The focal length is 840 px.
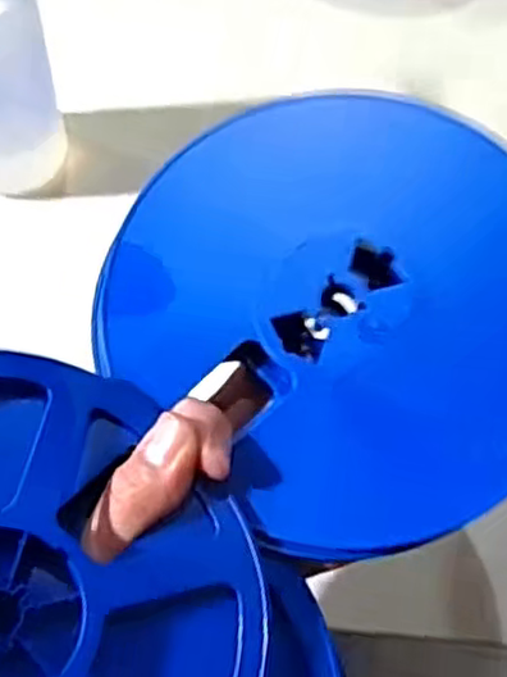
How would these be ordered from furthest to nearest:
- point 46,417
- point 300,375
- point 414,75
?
point 414,75
point 300,375
point 46,417

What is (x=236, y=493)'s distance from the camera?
0.29 metres

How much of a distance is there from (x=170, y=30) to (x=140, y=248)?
12.40 inches

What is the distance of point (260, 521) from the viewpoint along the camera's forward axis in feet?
0.96

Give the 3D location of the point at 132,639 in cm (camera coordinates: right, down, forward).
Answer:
(-3.9, 9.6, 26.2)

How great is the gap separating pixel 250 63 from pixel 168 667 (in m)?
0.43

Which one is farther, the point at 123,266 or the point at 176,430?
the point at 123,266

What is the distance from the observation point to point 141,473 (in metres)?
0.28

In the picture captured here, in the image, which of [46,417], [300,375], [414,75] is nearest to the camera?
[46,417]

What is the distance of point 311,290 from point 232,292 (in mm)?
30

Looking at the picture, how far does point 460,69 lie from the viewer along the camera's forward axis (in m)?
0.59

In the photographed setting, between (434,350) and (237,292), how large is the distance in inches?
2.92

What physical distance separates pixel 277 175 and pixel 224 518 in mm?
136

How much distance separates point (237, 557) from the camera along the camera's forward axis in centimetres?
28.3

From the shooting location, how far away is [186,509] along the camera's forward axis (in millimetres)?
287

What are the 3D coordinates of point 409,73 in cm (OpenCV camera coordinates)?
(10.3, -17.8, 58.4)

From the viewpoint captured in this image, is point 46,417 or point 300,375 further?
point 300,375

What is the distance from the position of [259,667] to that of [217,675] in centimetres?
1.4

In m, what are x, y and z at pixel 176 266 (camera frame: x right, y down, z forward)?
(-0.030, -0.028, 0.322)

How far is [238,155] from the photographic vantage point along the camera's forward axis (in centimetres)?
33.7

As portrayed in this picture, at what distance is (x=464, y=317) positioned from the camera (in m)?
0.31

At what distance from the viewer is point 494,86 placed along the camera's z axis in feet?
1.93

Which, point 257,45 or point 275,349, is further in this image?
point 257,45
